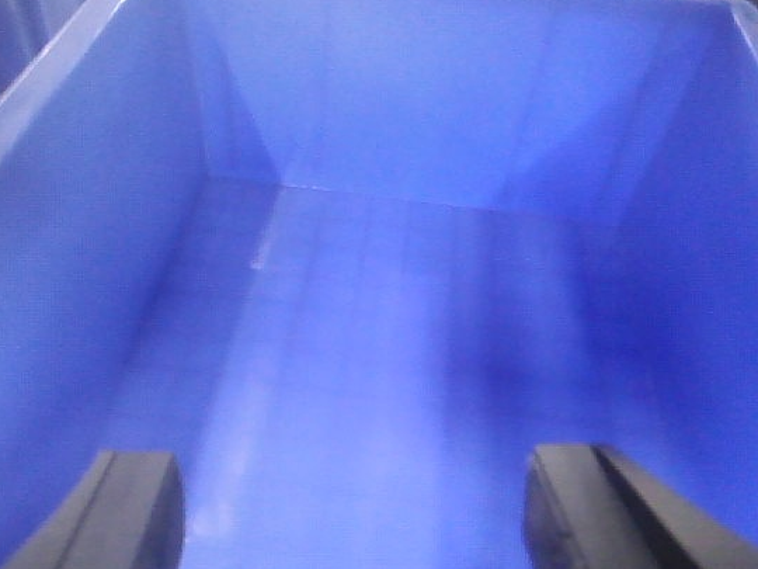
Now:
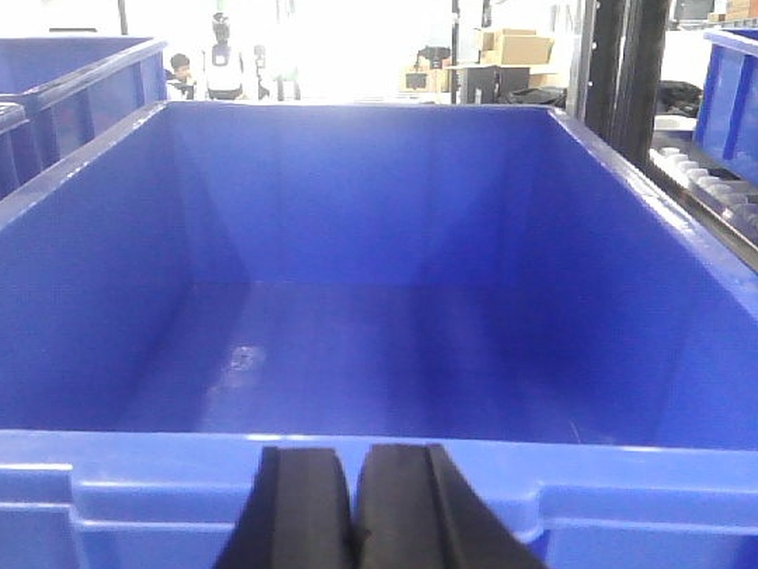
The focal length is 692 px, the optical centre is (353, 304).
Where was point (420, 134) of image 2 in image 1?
[535, 19]
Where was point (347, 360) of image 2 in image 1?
[396, 339]
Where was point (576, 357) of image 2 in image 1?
[699, 404]
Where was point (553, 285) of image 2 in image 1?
[682, 277]
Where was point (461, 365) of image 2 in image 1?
[539, 364]
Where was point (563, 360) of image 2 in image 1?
[676, 388]
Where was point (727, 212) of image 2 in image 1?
out of view
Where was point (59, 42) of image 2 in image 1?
out of view
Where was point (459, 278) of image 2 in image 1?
[548, 209]
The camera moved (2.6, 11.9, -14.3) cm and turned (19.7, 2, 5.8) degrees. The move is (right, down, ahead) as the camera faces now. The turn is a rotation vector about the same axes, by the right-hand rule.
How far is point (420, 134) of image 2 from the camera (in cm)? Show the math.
Same point in image 1: (535, 19)
Lens distortion: small
Without the rotation = (535, 19) rotated by (-19.7, -2, -5.8) degrees = (481, 258)
Shift in y = 258 - 134 = 124 px
Pixels from centre = 258 - 304 = -46 px
Depth = (focal length × move down - pixels from centre × move ahead) / shift = (692 × 11.9 - (-46) × (-14.3)) / 124 = (8234.8 - 657.8) / 124 = 7577 / 124 = 61.1 cm
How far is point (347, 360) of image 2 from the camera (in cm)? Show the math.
Same point in image 1: (396, 339)
Lens distortion: small
Without the rotation = (396, 339) rotated by (-19.7, -2, -5.8) degrees = (390, 587)
Shift in y = 587 - 360 = 227 px
Pixels from centre = 587 - 304 = 283 px
Depth = (focal length × move down - pixels from centre × move ahead) / shift = (692 × 11.9 - 283 × (-14.3)) / 227 = (8234.8 - (-4046.9)) / 227 = 12281.7 / 227 = 54.1 cm
